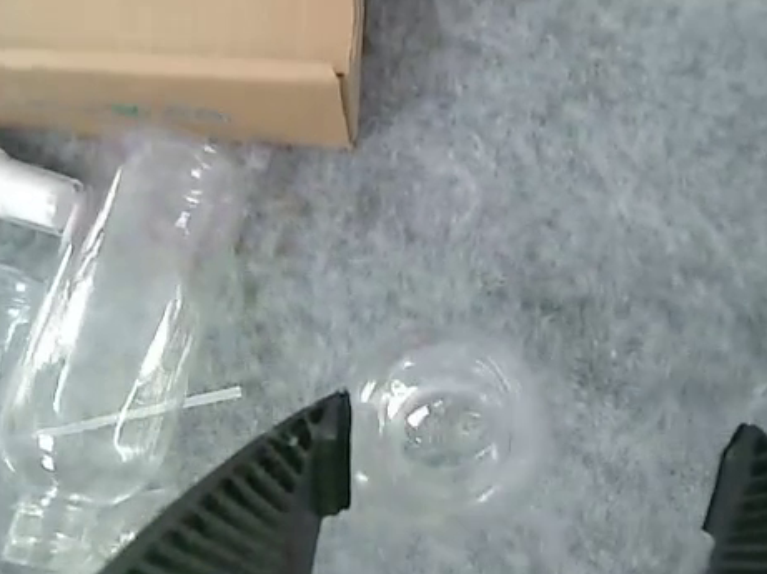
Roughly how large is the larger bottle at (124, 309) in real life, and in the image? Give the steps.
True size ≈ 13.2 cm
Opposite edges: (40, 565), (182, 137)
Size in pixels = √((182 − 40)² + (565 − 137)²) = 451 px
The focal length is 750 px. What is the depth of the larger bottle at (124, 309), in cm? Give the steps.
Distance = focal length × true size ÷ size in pixels = 750 × 13.2 ÷ 451 = 22.0 cm
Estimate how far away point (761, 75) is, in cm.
23.6
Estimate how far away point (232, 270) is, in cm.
23.0
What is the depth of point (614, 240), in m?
0.23
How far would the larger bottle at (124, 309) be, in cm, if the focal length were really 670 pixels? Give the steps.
Distance = focal length × true size ÷ size in pixels = 670 × 13.2 ÷ 451 = 19.6 cm
